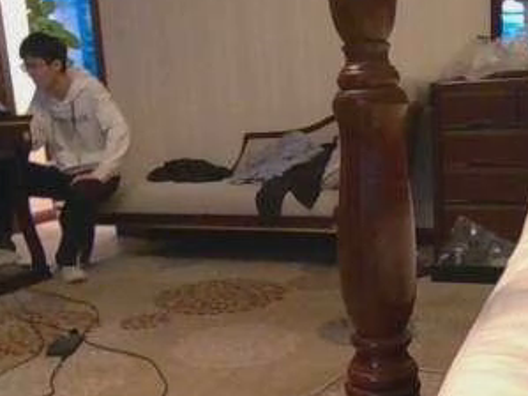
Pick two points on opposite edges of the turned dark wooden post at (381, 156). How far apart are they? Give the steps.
Real size ≈ 7.7 cm
Edge pixels: (342, 158), (405, 155)
Size in the image = √((405 - 342)² + (158 - 155)²) = 63 px
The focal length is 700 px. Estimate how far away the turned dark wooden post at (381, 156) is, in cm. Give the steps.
Distance from the camera = focal length × real size / size in the image = 700 × 7.7 / 63 = 85.6 cm
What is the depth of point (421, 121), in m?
3.548
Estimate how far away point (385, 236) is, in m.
0.841
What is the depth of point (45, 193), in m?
3.586
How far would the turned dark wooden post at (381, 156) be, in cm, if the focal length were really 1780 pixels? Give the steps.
Distance from the camera = focal length × real size / size in the image = 1780 × 7.7 / 63 = 217.6 cm
